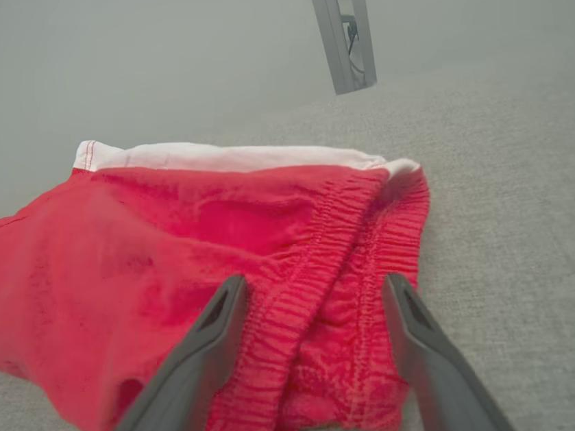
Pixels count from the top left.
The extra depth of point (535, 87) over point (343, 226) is 7.5 cm.
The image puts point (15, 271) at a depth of 16.5 cm.
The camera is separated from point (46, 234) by 17.6 cm.
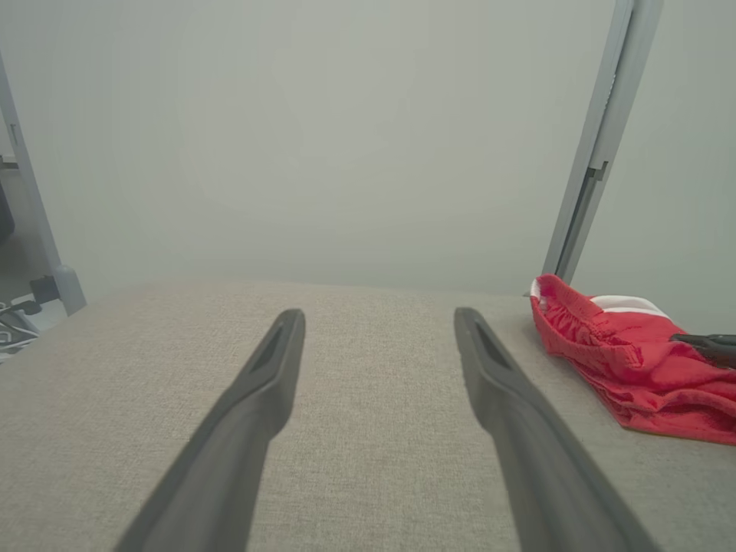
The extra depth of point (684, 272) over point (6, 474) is 49.2 cm.
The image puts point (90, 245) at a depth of 69.3 cm.
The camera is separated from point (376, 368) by 30.5 cm.
